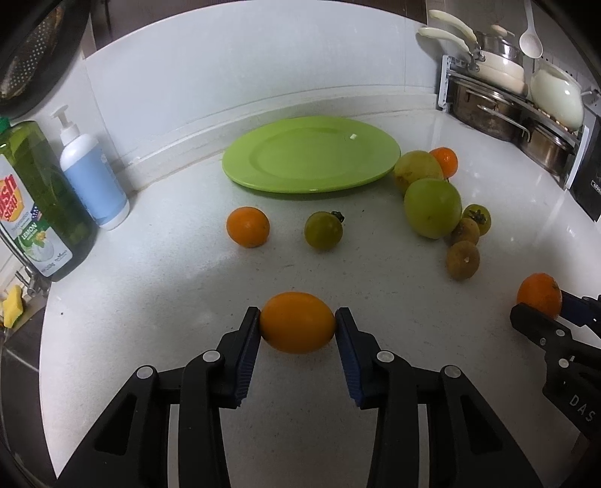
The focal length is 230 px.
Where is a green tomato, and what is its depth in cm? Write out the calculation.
Location: (323, 230)
Edge pixels: (324, 211), (324, 251)
Size in the image = 251 − 211 = 40 px
Actual size ≈ 2.9 cm
Distance = focal length × actual size ÷ size in the image = 230 × 2.9 ÷ 40 = 16.7 cm
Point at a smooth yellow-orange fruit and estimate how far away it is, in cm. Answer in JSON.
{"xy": [297, 325], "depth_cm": 9.8}
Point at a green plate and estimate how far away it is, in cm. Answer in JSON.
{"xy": [310, 154], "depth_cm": 27.0}
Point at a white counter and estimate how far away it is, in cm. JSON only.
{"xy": [169, 300], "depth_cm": 15.9}
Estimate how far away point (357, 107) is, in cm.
37.0
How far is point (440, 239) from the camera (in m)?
0.17
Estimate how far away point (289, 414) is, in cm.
10.4
